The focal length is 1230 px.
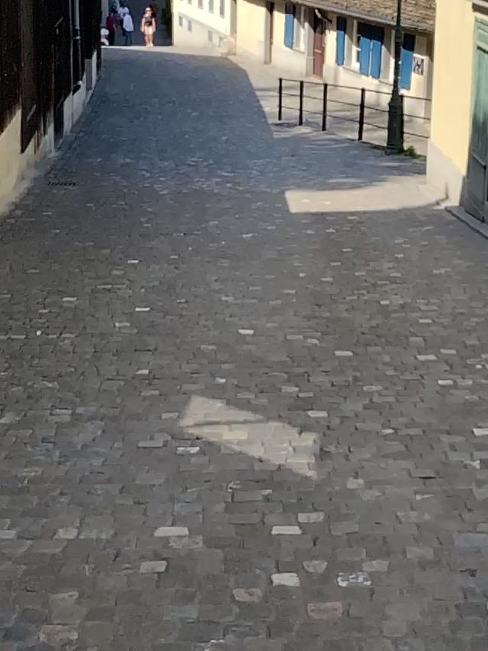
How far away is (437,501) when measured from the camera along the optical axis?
13.3 feet

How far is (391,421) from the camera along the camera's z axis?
4.90 meters

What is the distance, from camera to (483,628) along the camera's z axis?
3.20m

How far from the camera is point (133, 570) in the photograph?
359 centimetres

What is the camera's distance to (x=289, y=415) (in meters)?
5.01

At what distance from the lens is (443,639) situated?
3147 millimetres

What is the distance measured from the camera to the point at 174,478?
433cm
